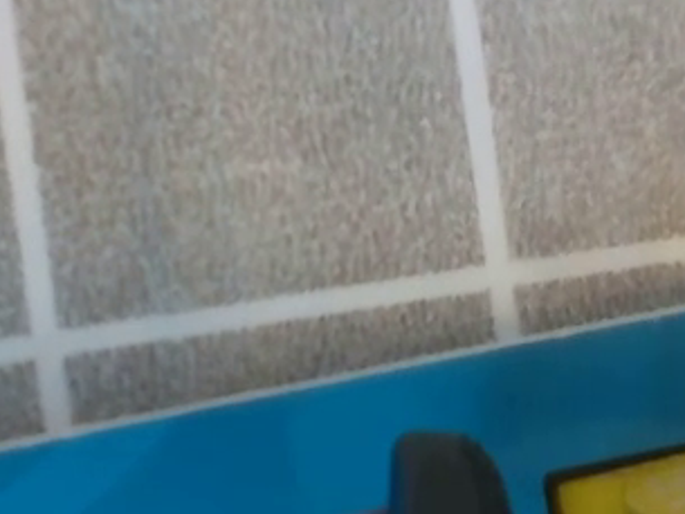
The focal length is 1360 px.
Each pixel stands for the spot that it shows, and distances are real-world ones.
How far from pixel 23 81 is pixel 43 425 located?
3.5 cm

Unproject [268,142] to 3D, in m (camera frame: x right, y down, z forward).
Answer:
(-0.008, -0.012, 0.143)

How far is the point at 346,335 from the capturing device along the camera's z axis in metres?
0.144

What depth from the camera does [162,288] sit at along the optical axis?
5.51 inches

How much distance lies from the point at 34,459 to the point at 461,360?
0.043 metres

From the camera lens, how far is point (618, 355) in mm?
142

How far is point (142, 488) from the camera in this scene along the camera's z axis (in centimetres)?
13.1

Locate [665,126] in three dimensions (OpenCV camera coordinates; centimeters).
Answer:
(3.5, -1.4, 15.3)

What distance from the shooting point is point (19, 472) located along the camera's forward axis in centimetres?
12.9

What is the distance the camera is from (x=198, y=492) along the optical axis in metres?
0.132

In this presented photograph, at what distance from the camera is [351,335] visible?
144 mm

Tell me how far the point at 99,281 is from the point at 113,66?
0.074 ft

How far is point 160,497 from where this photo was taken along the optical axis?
13.1cm

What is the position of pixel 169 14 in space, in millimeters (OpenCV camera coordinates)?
(-18, -25, 142)

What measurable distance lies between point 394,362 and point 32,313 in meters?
0.038

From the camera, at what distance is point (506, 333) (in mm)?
147

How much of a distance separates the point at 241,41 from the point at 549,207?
3.8 cm
